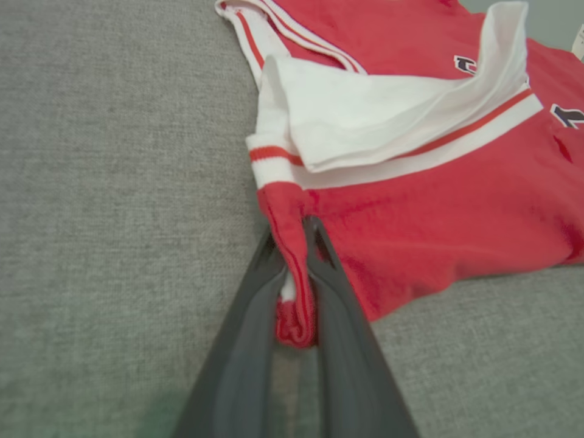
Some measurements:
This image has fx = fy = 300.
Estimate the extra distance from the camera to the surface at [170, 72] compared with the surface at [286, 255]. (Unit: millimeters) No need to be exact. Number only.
35
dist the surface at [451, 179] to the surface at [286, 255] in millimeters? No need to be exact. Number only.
79
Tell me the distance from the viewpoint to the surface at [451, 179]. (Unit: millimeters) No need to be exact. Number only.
119
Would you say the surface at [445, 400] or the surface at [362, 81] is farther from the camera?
surface at [362, 81]
